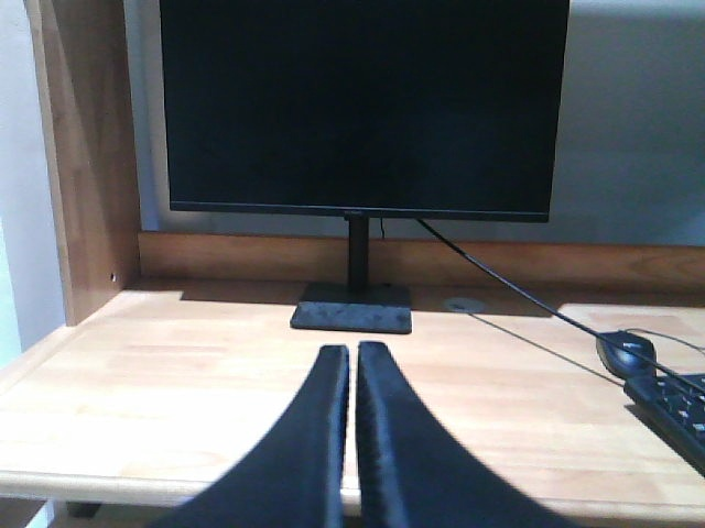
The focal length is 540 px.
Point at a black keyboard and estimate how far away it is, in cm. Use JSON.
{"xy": [673, 413], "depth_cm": 52.7}
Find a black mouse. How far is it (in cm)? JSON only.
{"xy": [627, 353], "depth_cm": 63.0}
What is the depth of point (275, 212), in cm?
78.1
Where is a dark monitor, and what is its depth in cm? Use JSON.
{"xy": [362, 105], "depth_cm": 73.5}
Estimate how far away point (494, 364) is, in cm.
67.4
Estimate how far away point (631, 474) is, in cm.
48.2
